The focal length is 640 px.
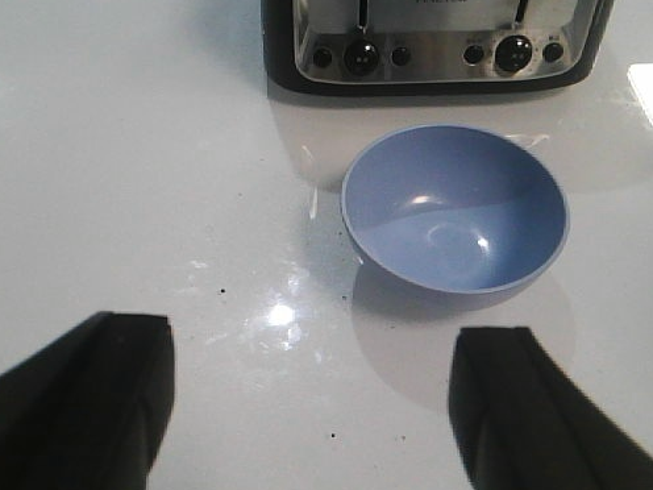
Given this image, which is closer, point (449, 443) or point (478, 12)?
point (449, 443)

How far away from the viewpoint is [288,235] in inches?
17.30

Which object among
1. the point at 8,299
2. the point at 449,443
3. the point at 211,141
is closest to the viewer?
the point at 449,443

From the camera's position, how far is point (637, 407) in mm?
363

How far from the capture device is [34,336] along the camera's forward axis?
39.4 centimetres

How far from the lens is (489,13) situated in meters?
0.46

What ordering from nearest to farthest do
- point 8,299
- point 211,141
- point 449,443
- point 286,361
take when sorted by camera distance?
point 449,443 → point 286,361 → point 8,299 → point 211,141

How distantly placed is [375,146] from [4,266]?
0.26m

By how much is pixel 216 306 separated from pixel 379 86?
8.49 inches

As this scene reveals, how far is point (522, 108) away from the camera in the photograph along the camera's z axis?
0.52m

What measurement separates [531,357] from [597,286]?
34.0 centimetres

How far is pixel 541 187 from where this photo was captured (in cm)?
40.0

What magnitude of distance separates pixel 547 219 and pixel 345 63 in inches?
7.65

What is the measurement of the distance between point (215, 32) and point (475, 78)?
0.25 m

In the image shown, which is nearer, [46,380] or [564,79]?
[46,380]

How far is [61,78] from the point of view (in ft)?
1.79

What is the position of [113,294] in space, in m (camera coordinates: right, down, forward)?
(-0.135, 0.031, 0.412)

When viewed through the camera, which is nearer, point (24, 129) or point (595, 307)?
point (595, 307)

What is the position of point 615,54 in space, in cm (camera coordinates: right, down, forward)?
(25.0, -16.5, 55.7)

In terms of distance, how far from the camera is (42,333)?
0.40m

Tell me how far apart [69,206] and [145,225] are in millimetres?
60

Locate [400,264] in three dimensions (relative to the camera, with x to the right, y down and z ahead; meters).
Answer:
(0.048, 0.012, 0.418)

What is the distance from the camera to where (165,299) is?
408mm
